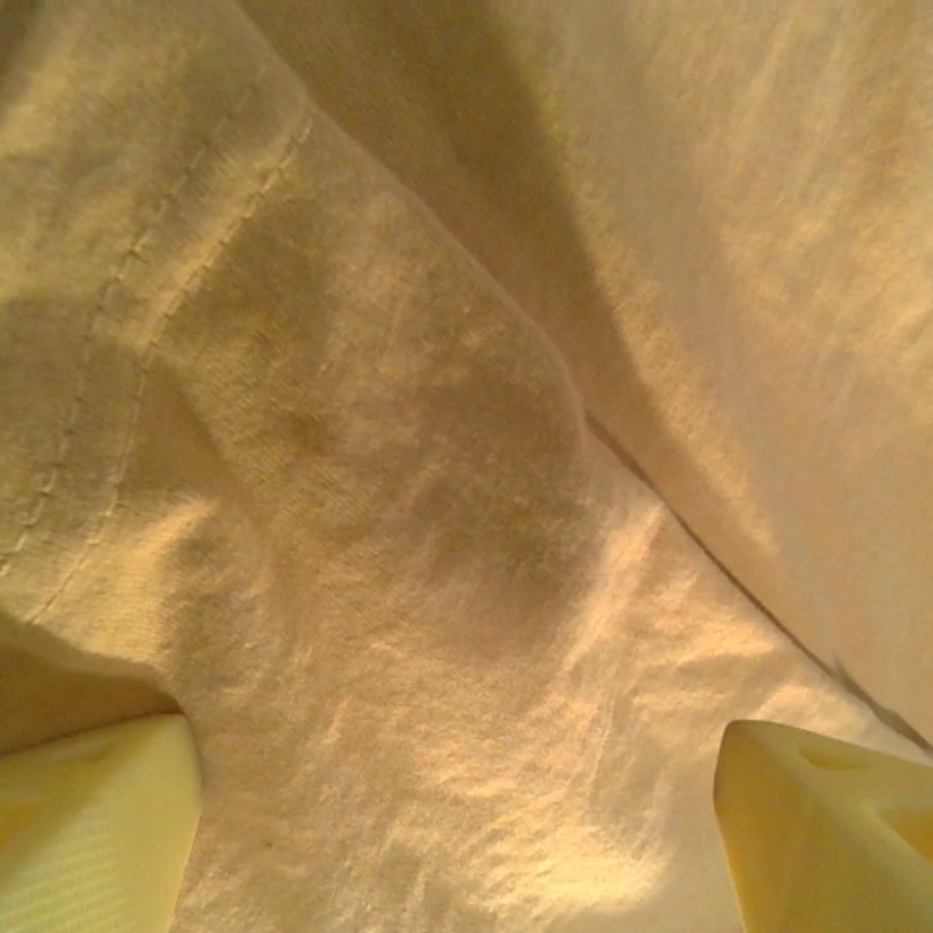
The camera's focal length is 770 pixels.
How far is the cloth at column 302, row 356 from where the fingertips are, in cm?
5.1 cm
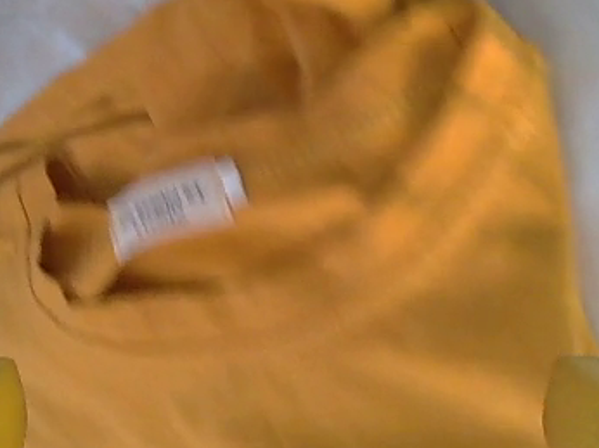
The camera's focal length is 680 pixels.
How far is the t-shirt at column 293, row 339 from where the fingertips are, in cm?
10.5 cm
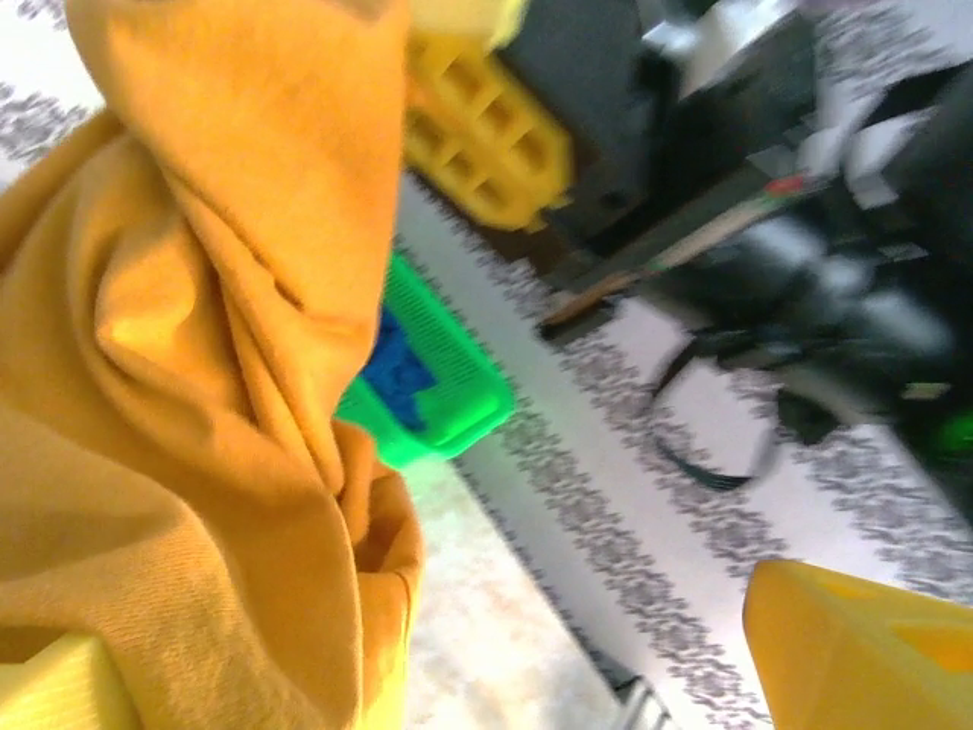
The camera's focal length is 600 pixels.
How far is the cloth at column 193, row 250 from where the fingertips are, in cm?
10.1 cm
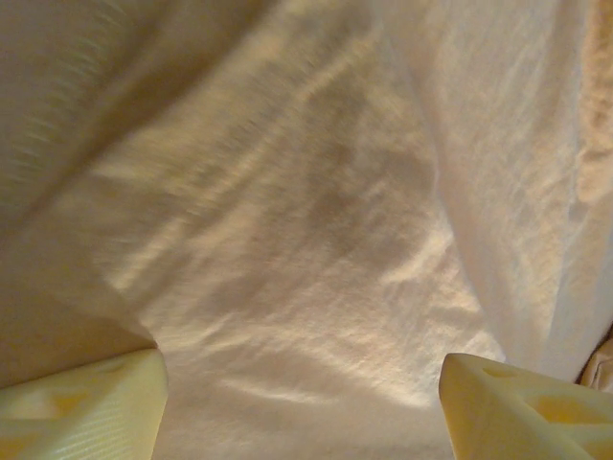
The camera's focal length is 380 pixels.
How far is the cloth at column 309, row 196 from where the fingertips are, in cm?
4.8 cm
